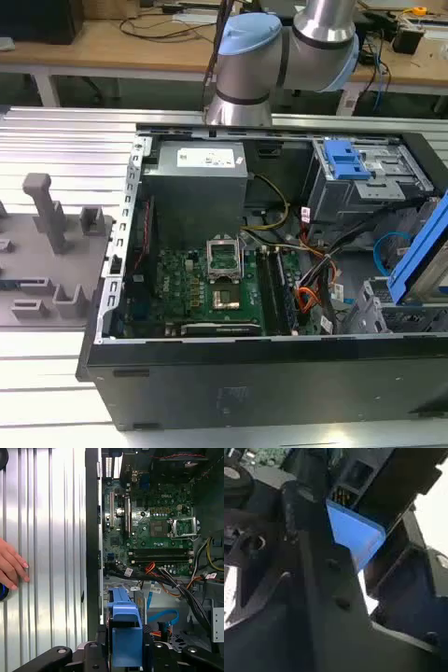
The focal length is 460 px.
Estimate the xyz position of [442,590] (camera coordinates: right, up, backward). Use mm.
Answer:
(26, -7, -113)

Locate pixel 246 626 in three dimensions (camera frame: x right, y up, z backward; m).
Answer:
(-0.015, -0.011, -0.079)

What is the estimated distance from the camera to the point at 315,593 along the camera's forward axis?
8.1 cm

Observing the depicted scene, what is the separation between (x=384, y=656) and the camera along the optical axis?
83 millimetres

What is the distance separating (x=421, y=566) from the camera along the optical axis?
12.4 cm

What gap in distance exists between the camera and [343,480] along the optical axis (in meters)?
0.123

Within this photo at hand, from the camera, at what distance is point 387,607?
0.129 meters

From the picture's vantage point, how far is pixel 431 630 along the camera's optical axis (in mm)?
103

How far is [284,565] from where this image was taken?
99 mm

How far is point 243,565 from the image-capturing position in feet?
0.379

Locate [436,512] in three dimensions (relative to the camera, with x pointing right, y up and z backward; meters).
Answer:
(0.118, 0.056, -0.535)

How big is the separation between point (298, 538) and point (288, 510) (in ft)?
0.047

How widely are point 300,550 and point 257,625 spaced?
0.060 ft

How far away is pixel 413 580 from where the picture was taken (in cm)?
12.4
